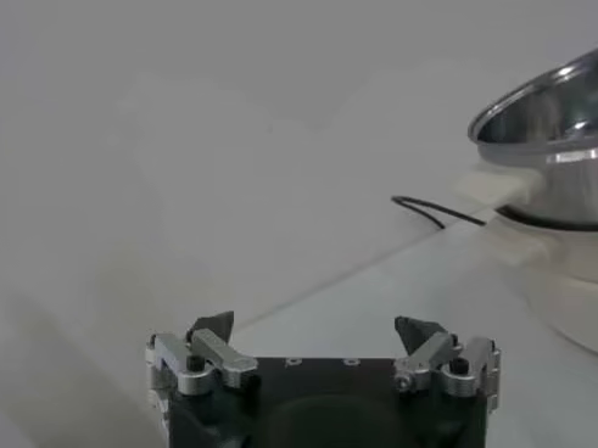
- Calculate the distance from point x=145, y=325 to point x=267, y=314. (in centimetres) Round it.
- About 20 cm, straight-line.
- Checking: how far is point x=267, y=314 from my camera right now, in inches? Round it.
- About 27 in from the camera.
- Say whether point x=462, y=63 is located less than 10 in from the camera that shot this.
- No
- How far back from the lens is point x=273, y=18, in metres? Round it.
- 0.56 m or so.
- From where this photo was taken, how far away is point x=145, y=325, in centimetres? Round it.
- 63 cm, roughly.
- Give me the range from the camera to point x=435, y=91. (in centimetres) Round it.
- Close to 63 cm.
